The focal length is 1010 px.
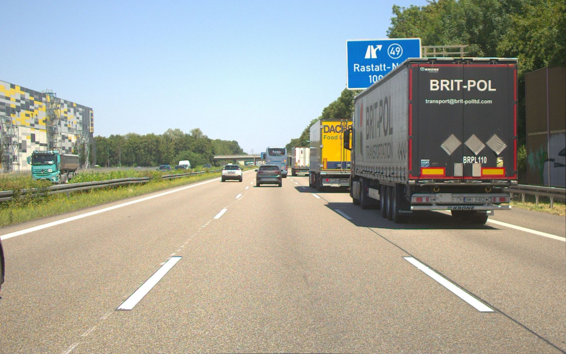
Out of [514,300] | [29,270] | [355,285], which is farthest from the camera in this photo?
[29,270]

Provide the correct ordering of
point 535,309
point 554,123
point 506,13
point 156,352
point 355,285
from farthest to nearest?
point 506,13
point 554,123
point 355,285
point 535,309
point 156,352

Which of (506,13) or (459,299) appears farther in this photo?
(506,13)

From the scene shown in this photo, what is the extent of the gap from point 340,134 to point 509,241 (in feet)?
109

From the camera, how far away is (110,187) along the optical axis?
4787cm

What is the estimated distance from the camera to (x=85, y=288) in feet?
40.7

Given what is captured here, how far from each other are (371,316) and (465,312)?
3.35 ft

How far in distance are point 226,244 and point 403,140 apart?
8.02 m

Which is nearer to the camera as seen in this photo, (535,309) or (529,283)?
(535,309)

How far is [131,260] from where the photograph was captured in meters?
16.0

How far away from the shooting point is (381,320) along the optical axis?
9970 millimetres

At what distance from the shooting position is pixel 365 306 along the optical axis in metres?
10.9

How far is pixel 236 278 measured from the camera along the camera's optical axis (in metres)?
13.6

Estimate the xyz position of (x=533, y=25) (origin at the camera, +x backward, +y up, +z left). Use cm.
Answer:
(-6088, 887, -1523)

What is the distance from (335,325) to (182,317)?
1573 mm

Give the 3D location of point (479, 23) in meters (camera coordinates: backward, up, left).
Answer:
(-66.40, 9.77, -13.03)

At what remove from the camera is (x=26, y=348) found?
27.5ft

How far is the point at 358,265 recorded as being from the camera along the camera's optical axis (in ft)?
50.9

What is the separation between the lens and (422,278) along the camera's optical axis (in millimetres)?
13661

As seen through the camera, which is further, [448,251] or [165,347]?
[448,251]

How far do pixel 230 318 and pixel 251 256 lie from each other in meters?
6.82

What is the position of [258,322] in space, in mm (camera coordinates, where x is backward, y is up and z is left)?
(-9811, -1441, 215)

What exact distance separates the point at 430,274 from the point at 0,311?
6.22 metres
